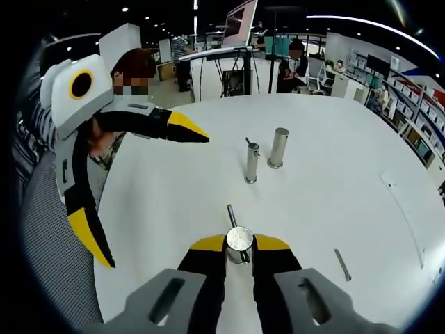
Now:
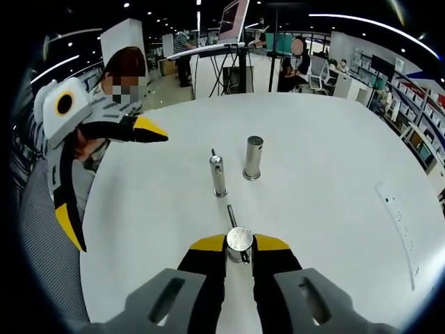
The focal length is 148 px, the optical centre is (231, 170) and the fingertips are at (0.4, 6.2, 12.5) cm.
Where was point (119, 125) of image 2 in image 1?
[148, 118]
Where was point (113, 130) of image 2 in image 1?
[141, 123]
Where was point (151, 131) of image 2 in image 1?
[190, 129]
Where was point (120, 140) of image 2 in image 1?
[147, 136]
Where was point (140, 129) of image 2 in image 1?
[175, 125]
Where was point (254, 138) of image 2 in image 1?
[280, 130]
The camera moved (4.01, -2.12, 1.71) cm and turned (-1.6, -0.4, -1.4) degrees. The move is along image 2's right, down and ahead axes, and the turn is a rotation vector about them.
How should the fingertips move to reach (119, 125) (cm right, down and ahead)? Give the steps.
Match in image 1: (148, 118)
Lens distortion: too large to triangulate
Depth by eye ≈ 13.6 cm
Right of the camera ≈ -13.8 cm
Down from the camera ≈ -5.5 cm
Offset = (right, down, depth) - fingertips = (-13.8, -5.5, 13.6) - (0.4, 6.2, 12.5) = (-14.2, -11.7, 1.1) cm
Between the fingers? no
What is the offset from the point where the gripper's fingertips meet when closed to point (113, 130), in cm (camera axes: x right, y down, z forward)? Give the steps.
Match in image 1: (141, 123)
Lens distortion: too large to triangulate
Depth by eye ≈ 13.6 cm
Right of the camera ≈ -14.8 cm
Down from the camera ≈ -5.0 cm
Offset = (right, down, depth) - fingertips = (-14.8, -5.0, 13.6) - (0.4, 6.2, 12.5) = (-15.2, -11.2, 1.1) cm
Between the fingers? no
